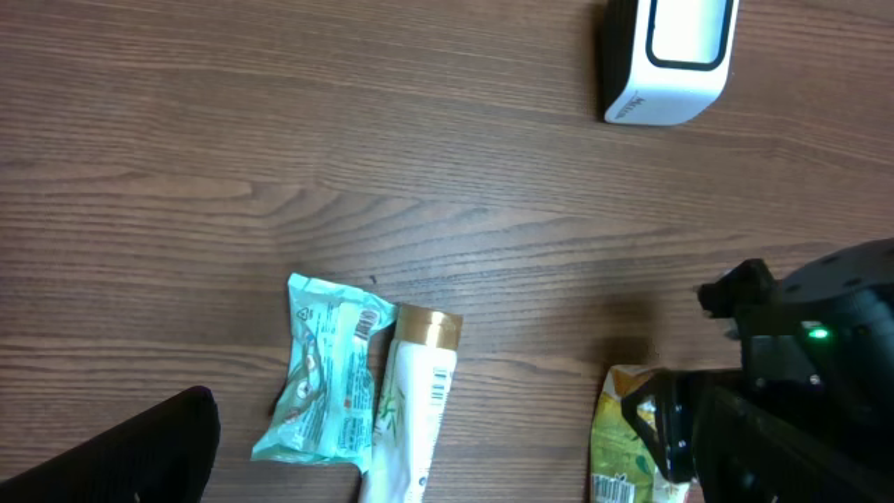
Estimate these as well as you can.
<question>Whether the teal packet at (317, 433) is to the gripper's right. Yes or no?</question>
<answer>No.</answer>
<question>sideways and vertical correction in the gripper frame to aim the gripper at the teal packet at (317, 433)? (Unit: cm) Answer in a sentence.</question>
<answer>Move the gripper 8.7 cm left and 16.8 cm down.</answer>
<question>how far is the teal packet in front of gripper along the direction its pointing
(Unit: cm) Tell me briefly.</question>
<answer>Still 14.6 cm.</answer>
